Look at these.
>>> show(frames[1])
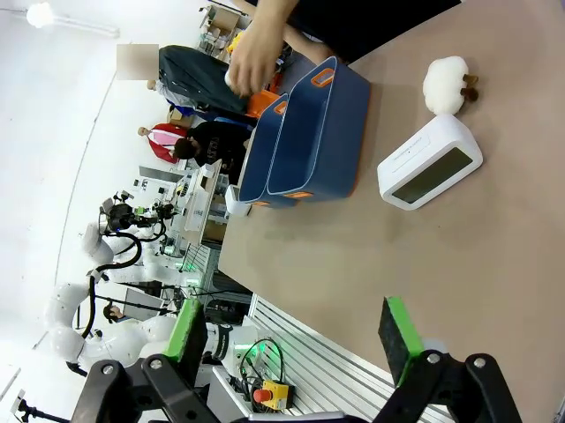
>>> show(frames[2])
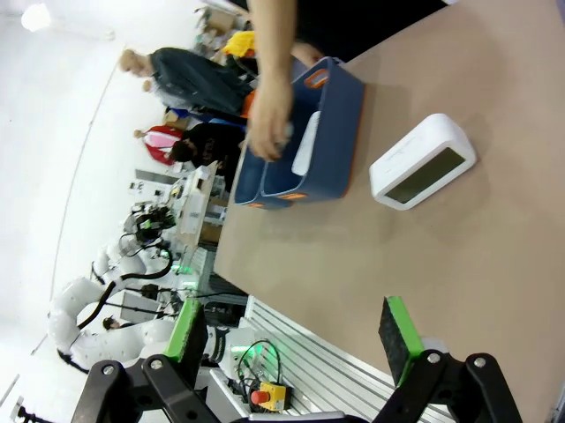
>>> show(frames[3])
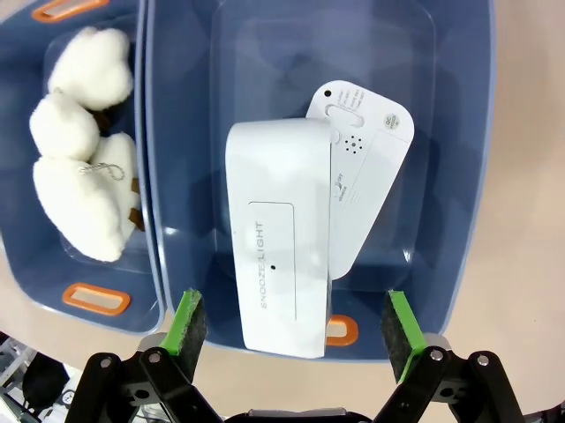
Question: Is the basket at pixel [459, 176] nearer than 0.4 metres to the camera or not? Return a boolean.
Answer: True

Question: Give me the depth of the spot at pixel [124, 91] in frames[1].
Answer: 4.2 metres.

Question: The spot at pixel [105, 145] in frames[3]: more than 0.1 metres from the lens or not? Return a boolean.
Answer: True

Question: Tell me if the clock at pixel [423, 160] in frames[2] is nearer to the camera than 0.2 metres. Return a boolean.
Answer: False

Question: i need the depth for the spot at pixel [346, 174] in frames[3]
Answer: 0.2 metres.

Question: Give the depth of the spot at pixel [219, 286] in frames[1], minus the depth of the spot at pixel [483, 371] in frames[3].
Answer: 2.1 metres.

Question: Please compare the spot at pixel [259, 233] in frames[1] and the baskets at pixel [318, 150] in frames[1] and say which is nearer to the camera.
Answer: The baskets at pixel [318, 150] in frames[1].

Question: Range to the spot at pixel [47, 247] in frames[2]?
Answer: 3.9 metres.

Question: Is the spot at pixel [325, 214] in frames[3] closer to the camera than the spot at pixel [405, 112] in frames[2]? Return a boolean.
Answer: True

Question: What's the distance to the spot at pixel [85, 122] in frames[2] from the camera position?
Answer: 4.0 metres.

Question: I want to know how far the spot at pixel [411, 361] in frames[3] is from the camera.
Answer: 0.1 metres.

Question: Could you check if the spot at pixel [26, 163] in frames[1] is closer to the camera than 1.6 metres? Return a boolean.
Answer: False

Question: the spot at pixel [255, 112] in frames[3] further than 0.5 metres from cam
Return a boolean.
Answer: False

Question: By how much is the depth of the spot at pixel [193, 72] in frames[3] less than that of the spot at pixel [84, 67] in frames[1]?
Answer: 3.6 metres.

